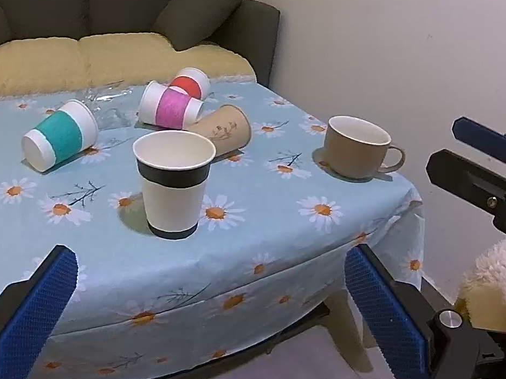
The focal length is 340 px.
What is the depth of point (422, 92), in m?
0.712
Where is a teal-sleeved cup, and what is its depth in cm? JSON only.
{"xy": [68, 131], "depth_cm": 40.8}
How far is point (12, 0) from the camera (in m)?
1.088
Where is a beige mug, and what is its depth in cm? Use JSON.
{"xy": [357, 146], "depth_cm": 43.5}
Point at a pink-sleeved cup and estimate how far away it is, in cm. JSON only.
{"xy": [164, 107], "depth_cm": 51.9}
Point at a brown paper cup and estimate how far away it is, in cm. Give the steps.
Pixel: (225, 126)
Edge pixels: (210, 113), (232, 150)
Apparent span = √((232 − 210)² + (150 − 113)²) = 43 px
True span ≈ 6.1 cm
Depth = focal length × true span ÷ apparent span = 340 × 6.1 ÷ 43 = 48.2 cm
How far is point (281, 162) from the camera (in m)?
0.497
